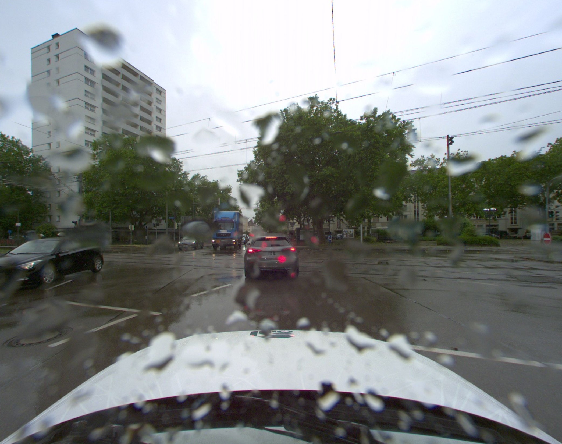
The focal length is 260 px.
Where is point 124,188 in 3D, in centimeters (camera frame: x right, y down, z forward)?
(-2677, -557, 4332)

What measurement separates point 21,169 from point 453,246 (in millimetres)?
72824

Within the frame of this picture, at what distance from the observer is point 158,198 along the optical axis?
156 feet

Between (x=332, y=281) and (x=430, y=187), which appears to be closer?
(x=332, y=281)

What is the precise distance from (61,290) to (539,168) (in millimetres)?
65513

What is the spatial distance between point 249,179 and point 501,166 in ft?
166

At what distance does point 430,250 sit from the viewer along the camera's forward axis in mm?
22994

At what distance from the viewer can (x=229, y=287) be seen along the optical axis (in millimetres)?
7640

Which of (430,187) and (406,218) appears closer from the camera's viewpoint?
(430,187)

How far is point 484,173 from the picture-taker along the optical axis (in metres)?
52.3

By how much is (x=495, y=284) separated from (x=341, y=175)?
24026mm

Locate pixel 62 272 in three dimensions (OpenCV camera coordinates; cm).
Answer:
(-726, 166, 821)

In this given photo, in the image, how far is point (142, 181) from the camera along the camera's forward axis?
146 feet

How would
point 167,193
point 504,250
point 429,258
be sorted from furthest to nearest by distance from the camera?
point 167,193 → point 504,250 → point 429,258

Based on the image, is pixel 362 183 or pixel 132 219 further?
pixel 132 219

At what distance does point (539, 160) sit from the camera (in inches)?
1850

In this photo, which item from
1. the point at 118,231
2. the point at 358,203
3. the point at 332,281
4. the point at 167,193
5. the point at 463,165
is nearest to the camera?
the point at 332,281

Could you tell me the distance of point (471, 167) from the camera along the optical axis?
47586 millimetres

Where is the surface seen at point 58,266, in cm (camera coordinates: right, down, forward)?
(-728, 143, 810)

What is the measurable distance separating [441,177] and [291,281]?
56360 mm

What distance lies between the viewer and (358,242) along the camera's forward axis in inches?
1402

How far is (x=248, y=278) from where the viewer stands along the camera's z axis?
780 centimetres

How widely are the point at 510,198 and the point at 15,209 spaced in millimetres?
104076
